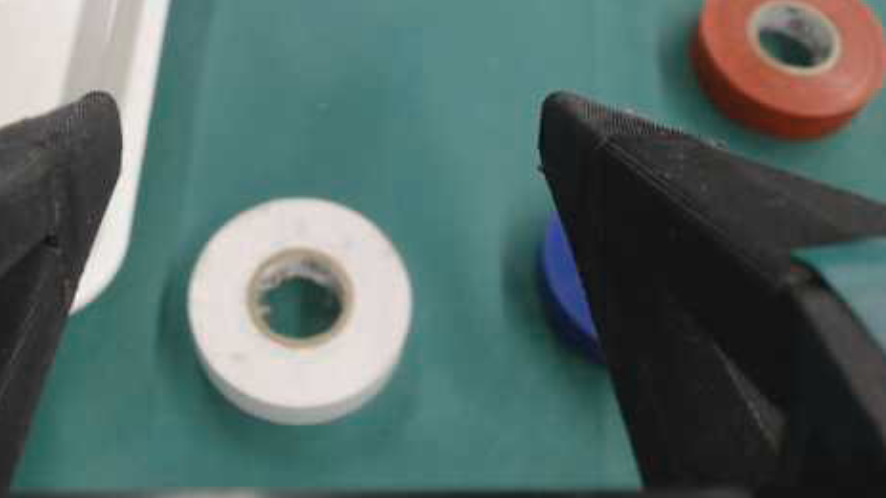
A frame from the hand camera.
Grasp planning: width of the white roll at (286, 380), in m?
~0.075 m
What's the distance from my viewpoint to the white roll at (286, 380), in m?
~0.400 m
